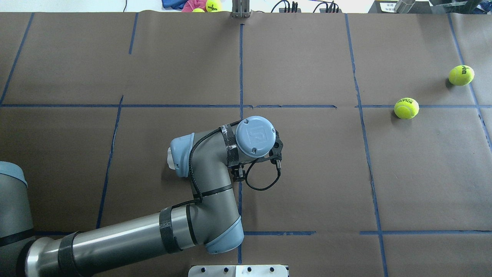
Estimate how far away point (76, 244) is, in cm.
45.3
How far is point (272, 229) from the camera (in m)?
0.761
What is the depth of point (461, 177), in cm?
82.1
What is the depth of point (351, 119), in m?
0.886
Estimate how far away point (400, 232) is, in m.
0.762
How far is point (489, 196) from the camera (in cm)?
79.8
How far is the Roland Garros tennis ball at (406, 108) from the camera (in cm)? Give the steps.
Endpoints: (406, 97), (406, 119)
True span: about 6.6 cm
Apparent span = 119 - 97 = 22 px
Focal length: about 270 px
Distance = focal length * true span / apparent span = 270 * 6.6 / 22 = 81.0 cm
